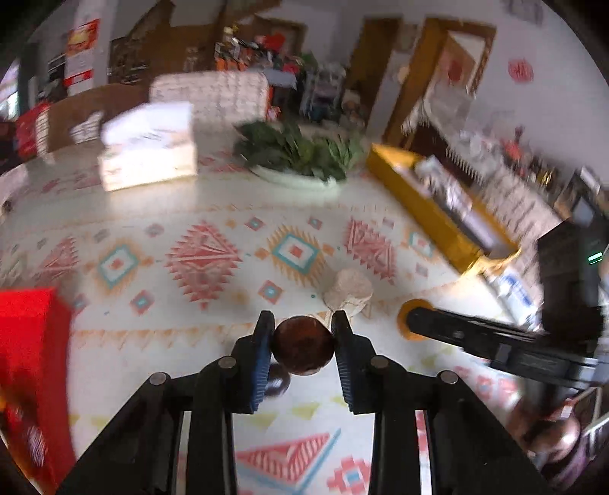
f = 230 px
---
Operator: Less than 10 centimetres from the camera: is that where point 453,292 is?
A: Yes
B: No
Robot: B
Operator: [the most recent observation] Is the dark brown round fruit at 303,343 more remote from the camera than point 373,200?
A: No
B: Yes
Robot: A
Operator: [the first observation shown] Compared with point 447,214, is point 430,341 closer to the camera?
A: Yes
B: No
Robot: A
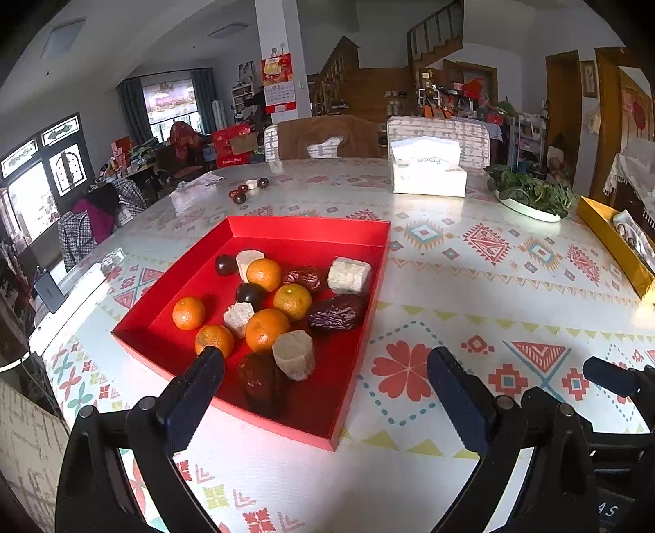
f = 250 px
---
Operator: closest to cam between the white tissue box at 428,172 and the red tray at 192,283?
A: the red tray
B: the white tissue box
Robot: A
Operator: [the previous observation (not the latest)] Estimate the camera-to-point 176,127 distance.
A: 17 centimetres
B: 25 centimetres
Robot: B
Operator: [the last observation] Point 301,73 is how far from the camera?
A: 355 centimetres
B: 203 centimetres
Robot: B
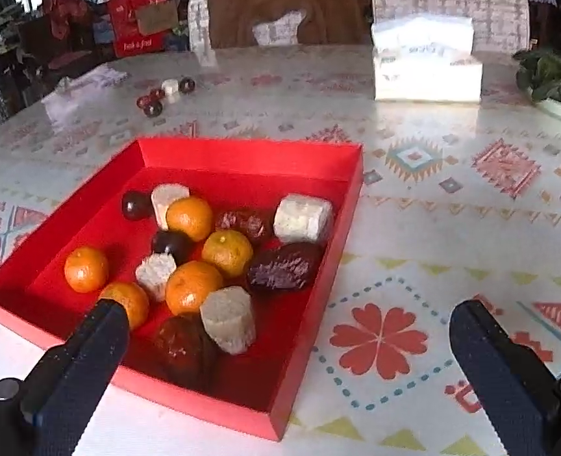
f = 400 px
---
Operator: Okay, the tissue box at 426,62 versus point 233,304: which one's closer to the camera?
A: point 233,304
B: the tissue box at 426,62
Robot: A
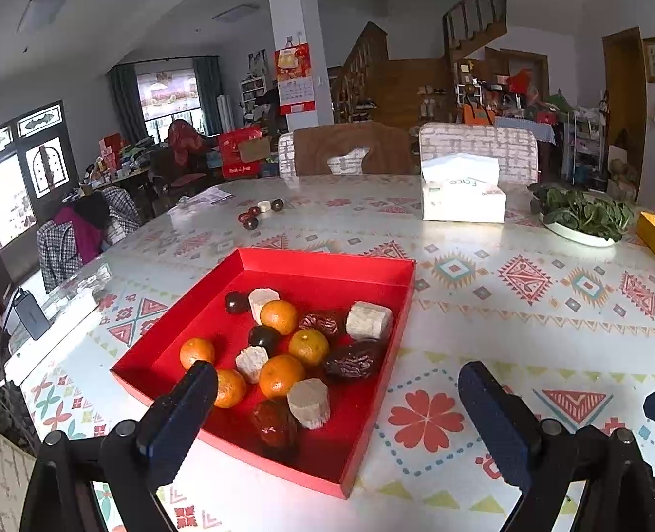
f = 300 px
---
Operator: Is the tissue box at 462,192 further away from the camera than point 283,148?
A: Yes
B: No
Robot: B
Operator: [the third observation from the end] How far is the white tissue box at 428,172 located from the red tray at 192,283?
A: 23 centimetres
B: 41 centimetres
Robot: B
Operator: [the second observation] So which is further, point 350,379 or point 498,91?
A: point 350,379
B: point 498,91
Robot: B
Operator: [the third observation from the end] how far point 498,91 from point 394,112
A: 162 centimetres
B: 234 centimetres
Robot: B
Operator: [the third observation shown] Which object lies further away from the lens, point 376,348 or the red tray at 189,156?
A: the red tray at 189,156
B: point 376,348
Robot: A
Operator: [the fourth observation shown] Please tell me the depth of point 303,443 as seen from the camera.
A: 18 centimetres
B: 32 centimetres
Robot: A
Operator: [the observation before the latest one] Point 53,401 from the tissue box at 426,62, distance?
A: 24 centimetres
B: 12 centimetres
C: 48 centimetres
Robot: C
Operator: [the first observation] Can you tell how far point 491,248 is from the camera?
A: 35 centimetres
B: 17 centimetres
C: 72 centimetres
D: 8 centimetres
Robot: A
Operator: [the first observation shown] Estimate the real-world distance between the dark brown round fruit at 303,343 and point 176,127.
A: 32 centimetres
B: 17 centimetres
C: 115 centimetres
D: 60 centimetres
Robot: A
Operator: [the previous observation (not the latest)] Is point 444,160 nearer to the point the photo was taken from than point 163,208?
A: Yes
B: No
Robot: B
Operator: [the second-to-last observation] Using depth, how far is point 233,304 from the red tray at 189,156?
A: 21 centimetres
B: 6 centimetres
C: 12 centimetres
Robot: A
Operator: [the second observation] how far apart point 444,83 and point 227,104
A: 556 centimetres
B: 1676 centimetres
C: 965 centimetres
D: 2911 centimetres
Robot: A
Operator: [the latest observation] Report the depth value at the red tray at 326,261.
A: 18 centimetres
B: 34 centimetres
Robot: B
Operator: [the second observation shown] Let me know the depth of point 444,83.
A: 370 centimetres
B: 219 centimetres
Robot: B
